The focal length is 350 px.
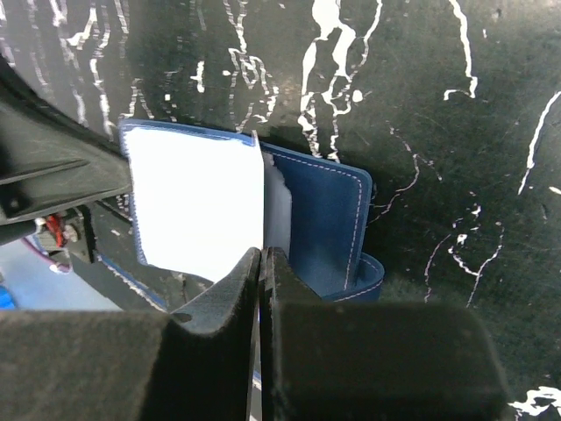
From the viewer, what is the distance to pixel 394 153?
0.473ft

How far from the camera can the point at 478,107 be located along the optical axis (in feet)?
0.399

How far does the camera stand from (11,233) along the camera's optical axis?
0.341 m

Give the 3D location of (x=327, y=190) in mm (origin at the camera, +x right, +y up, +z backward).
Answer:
(22, 11, -163)

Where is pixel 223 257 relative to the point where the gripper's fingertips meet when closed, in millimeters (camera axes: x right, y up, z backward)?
(-27, -10, -63)

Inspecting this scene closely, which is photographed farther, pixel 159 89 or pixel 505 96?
pixel 159 89

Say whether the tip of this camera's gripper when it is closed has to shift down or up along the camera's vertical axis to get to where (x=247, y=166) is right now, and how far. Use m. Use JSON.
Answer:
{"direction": "up", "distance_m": 0.041}

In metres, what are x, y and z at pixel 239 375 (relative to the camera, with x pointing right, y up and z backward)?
(-0.010, -0.038, -0.080)

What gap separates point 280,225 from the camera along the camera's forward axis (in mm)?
168

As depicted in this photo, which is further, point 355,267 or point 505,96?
point 355,267

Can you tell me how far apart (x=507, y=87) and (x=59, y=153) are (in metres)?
0.220

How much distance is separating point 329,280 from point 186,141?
4.25 inches

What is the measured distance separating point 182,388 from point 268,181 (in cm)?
12.6

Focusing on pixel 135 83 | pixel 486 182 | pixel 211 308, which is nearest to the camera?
pixel 211 308

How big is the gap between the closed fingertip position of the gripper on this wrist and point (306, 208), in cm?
3.7

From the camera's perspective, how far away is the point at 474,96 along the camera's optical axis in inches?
4.76

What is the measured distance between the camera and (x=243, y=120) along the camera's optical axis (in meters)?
0.182

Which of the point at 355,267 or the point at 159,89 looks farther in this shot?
the point at 159,89

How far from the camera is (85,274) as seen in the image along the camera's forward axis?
0.391 m

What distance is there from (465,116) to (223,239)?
0.139 m

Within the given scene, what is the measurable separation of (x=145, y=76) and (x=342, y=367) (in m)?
0.224

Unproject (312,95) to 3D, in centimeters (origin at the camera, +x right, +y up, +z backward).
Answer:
(1.4, 5.3, -15.5)

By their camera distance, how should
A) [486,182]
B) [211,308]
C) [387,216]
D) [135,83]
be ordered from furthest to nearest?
1. [135,83]
2. [387,216]
3. [486,182]
4. [211,308]

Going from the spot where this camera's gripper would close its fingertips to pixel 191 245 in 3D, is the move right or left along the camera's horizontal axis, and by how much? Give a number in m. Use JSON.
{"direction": "left", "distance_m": 0.048}

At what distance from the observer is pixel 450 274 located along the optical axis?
15.0cm

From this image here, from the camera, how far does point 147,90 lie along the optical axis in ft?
0.706
